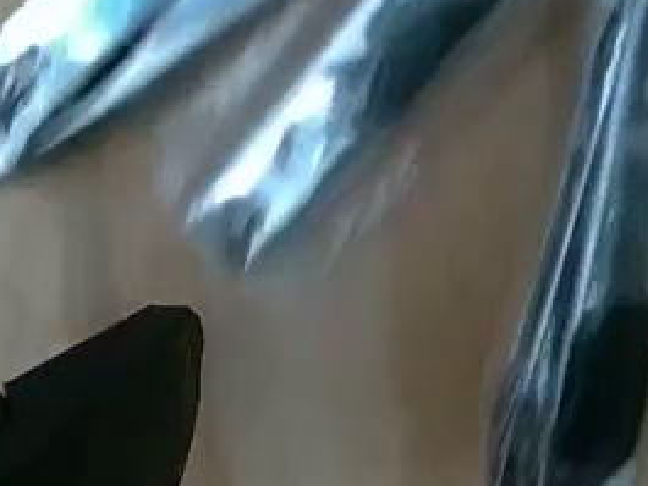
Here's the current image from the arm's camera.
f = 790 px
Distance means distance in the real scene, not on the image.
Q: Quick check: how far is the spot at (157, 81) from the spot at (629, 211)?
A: 67 millimeters
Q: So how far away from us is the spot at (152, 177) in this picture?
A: 114 millimeters
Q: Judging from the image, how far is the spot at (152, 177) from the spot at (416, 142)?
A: 38 millimeters
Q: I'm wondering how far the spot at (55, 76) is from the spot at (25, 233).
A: 23 millimeters
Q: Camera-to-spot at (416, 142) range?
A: 108 millimeters
